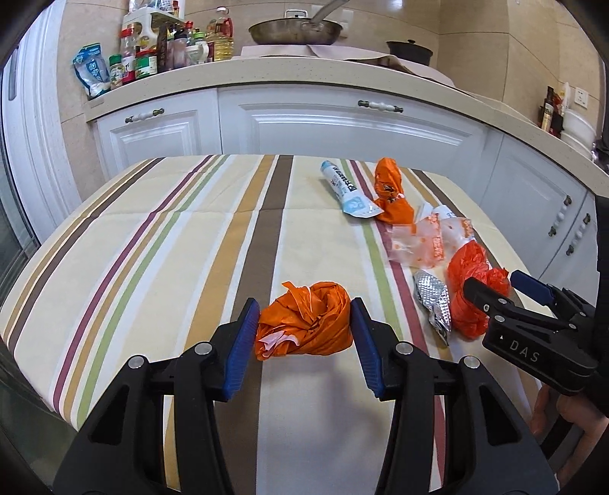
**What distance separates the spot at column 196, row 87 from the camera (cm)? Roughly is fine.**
40 cm

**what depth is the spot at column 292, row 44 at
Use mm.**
512 mm

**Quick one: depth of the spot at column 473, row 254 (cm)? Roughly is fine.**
19 cm

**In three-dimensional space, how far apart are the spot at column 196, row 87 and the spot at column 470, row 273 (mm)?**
598 mm

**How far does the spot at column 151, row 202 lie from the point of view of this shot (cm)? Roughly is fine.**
30 cm

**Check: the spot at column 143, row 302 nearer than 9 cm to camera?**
No

